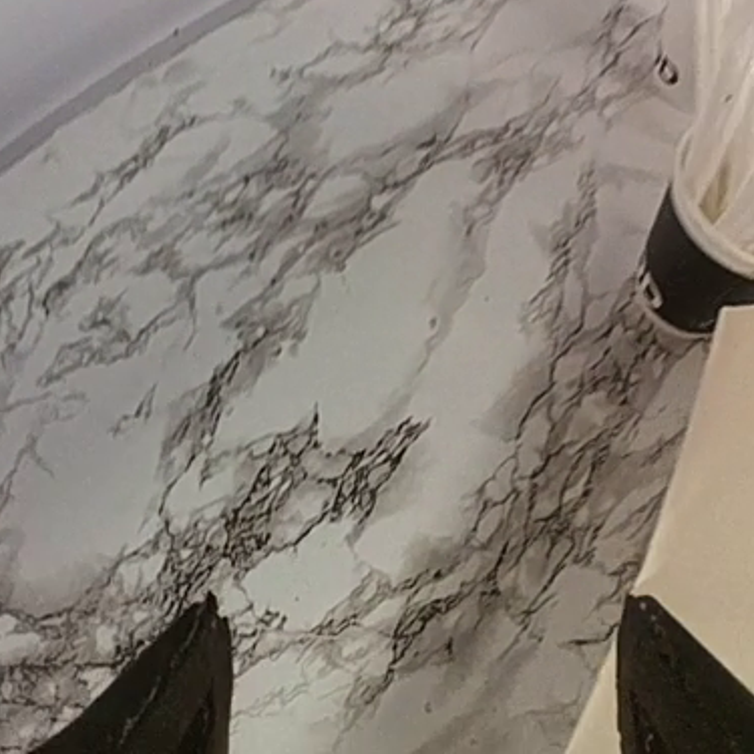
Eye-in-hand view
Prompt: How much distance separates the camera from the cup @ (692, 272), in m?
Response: 0.304

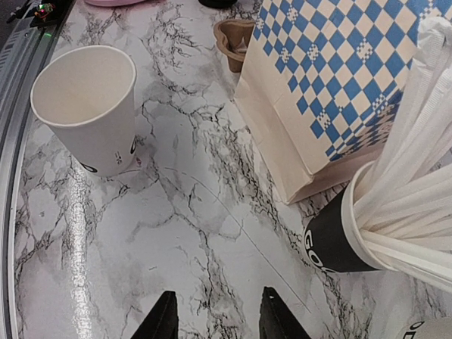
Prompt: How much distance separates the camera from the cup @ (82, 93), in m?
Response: 0.216

